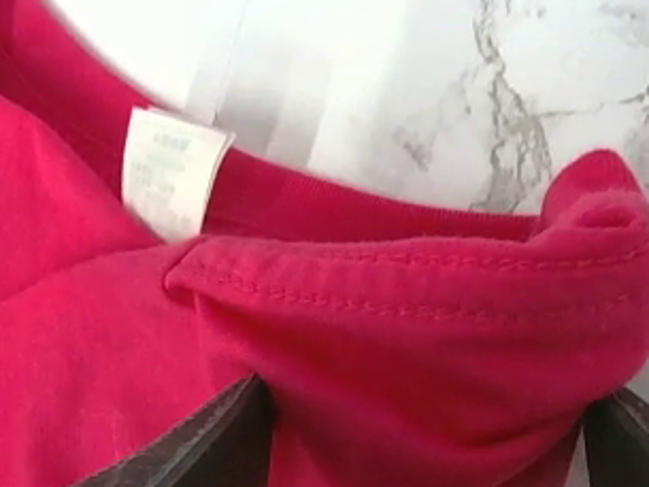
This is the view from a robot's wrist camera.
Operator: Please report the distance between the lens and the spot at pixel (x=337, y=101).
Robot: 18.2 centimetres
Operator: I want to know how far the spot at pixel (x=545, y=364) is from the spot at pixel (x=96, y=130).
Robot: 12.4 centimetres
Operator: which of the spot at pixel (x=135, y=439) and the spot at pixel (x=545, y=364) does the camera see from farther away
Robot: the spot at pixel (x=135, y=439)
Operator: I'd like the distance from the camera to the spot at pixel (x=498, y=271).
Robot: 12.3 centimetres
Operator: What's the length of the vector from the spot at pixel (x=135, y=439) to the spot at pixel (x=337, y=101)?
Robot: 8.3 centimetres
